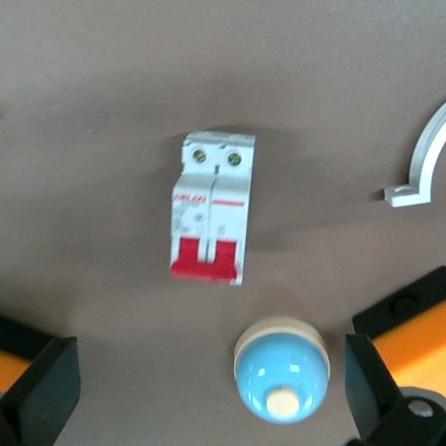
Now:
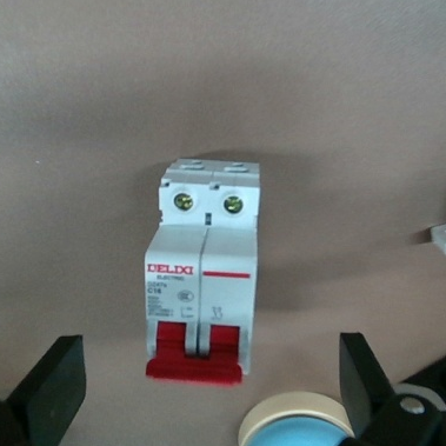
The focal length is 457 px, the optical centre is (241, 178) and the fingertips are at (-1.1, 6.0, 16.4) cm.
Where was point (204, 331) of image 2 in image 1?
[211, 245]
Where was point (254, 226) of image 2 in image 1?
[249, 176]
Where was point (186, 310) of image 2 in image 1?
[200, 228]
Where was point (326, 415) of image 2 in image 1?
[302, 334]
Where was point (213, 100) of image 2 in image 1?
[222, 87]
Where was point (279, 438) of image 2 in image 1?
[266, 348]
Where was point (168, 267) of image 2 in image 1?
[188, 197]
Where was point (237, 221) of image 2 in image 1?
[236, 172]
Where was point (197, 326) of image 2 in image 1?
[206, 241]
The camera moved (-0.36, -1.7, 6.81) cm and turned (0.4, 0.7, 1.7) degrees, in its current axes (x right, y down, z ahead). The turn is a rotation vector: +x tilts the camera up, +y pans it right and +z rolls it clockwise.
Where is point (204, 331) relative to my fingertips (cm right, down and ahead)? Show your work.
In image 1: (211, 245)
Lens distortion: small
Corrected for the turn = (211, 245) rotated by (-0.4, -0.7, -1.7) degrees = (207, 249)
Parallax in y = 249 - 331 = -82 px
Pixels from centre = 249 - 178 = 71 px
Depth = (focal length · move down - pixels from centre · move ahead) / parallax = (457 · (-1.7) - 71 · 6.81) / (-82) = (-776.9 - 483.51) / (-82) = -1260.41 / (-82) = 15.4 cm
Right of the camera = (x - centre x) · depth / focal length = (204 - 241) · 15.4 / 457 = -1.2 cm
Down from the camera = (y - centre y) · depth / focal length = (331 - 178) · 15.4 / 457 = 5.2 cm
From the fingertips = (right, down, depth) - fingertips = (-1.2, 5.2, 15.4) - (-1.1, 6.0, 16.4) = (-0.1, -0.8, -1.0) cm
Would closing now pinch that exact spot? yes
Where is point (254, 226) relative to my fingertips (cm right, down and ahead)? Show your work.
In image 1: (249, 176)
Lens distortion: small
Corrected for the turn = (249, 176) rotated by (-0.4, -0.7, -1.7) degrees = (243, 179)
Parallax in y = 179 - 226 = -47 px
Pixels from centre = 179 - 178 = 1 px
Depth = (focal length · move down - pixels from centre · move ahead) / parallax = (457 · (-1.7) - 1 · 6.81) / (-47) = (-776.9 - 6.81) / (-47) = -783.71 / (-47) = 16.7 cm
Right of the camera = (x - centre x) · depth / focal length = (254 - 241) · 16.7 / 457 = 0.5 cm
Down from the camera = (y - centre y) · depth / focal length = (226 - 178) · 16.7 / 457 = 1.8 cm
From the fingertips = (right, down, depth) - fingertips = (0.5, 1.8, 16.7) - (-1.1, 6.0, 16.4) = (1.6, -4.2, 0.3) cm
Would closing now pinch that exact spot? no
